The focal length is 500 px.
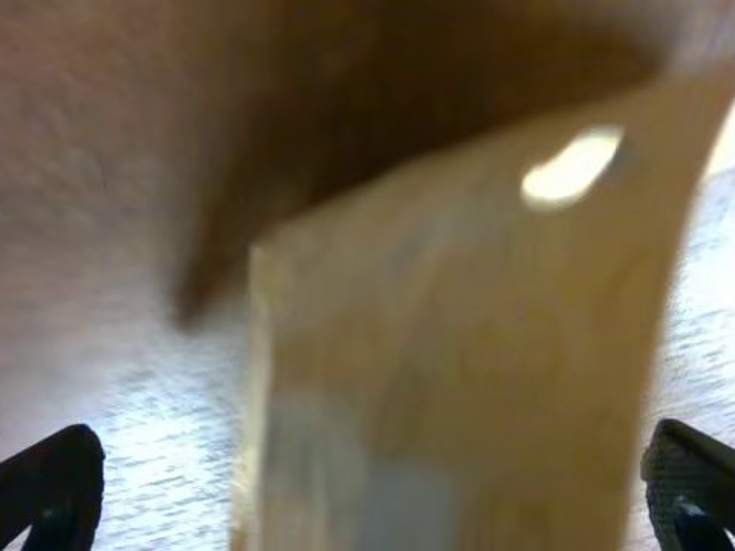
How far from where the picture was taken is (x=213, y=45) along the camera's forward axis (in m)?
0.10

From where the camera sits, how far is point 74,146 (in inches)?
4.06

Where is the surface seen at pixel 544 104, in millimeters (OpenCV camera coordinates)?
(36, -34, 98)

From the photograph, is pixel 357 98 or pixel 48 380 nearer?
pixel 357 98

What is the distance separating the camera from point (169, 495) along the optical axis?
0.14 meters

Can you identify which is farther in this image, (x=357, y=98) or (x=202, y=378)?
(x=202, y=378)

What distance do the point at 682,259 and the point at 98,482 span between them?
13.2cm

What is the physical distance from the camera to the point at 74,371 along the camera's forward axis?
4.82 inches

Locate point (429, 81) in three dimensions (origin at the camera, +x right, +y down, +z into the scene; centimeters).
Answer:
(1.2, -3.8, 9.7)

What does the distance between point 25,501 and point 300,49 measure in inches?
3.48

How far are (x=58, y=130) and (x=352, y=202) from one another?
0.06 metres

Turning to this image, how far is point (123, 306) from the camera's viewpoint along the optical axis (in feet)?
0.38

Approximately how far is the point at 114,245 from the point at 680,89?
123 mm

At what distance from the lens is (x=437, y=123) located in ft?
0.33

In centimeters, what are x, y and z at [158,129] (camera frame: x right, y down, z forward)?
(-4.2, -2.9, 10.2)

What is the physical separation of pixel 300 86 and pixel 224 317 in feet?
0.18

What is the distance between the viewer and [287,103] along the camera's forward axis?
9.9 centimetres

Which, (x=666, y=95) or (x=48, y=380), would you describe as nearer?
(x=666, y=95)

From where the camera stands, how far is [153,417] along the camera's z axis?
5.00 inches

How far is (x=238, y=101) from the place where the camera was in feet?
0.33

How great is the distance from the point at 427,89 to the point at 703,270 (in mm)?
76
